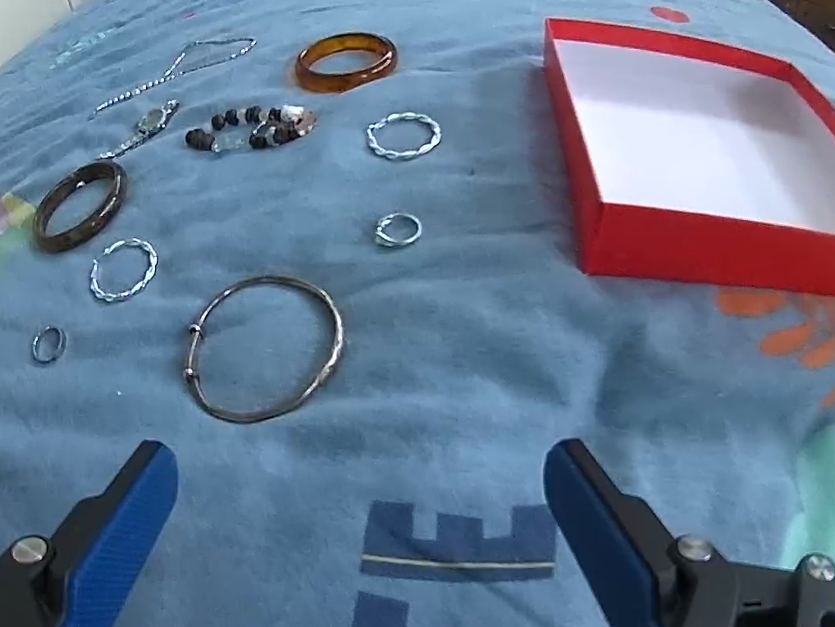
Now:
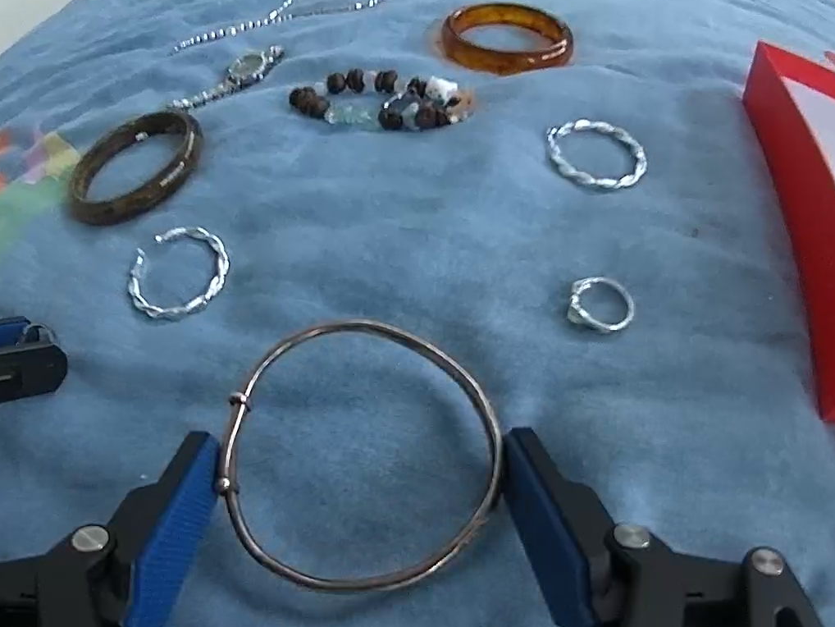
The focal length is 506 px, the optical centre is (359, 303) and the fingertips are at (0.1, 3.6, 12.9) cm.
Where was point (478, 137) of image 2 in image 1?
[318, 141]
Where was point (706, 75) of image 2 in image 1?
[512, 56]
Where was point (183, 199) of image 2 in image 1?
[119, 221]
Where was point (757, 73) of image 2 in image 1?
[547, 44]
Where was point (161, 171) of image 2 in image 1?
[99, 206]
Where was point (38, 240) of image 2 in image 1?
[17, 269]
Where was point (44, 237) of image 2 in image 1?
[20, 266]
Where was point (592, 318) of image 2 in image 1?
[392, 239]
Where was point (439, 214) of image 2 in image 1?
[289, 198]
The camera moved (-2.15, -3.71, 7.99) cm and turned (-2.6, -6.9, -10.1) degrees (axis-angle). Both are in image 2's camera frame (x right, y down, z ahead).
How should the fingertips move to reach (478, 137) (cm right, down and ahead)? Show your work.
Same point in image 1: (318, 141)
Lens distortion: too large to triangulate
Estimated depth ~ 19.0 cm
Right of the camera ~ 4.7 cm
Down from the camera ~ -6.6 cm
From the fingertips = (right, down, depth) - fingertips = (4.7, -6.6, 19.0) - (0.1, 3.6, 12.9) = (4.6, -10.2, 6.1) cm
Between the fingers? no
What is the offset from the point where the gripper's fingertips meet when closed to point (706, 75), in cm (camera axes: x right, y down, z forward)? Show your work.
Same point in image 1: (512, 56)
Lens distortion: too large to triangulate
Estimated depth ~ 21.2 cm
Right of the camera ~ 19.4 cm
Down from the camera ~ -12.8 cm
From the fingertips = (right, down, depth) - fingertips = (19.4, -12.8, 21.2) - (0.1, 3.6, 12.9) = (19.3, -16.4, 8.3) cm
Between the fingers? no
